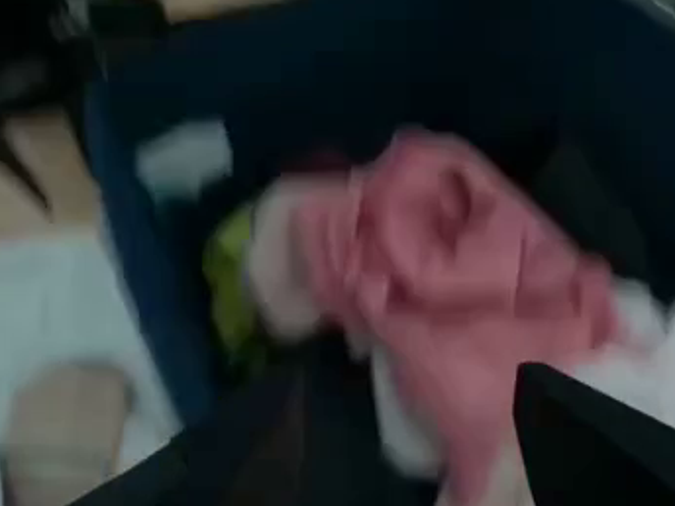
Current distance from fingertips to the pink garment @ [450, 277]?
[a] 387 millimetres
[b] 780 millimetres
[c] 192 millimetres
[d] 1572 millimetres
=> c
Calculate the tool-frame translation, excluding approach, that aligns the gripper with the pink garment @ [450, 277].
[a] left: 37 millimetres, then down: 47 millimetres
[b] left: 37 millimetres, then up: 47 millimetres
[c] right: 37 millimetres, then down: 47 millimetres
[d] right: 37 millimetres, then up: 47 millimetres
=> c
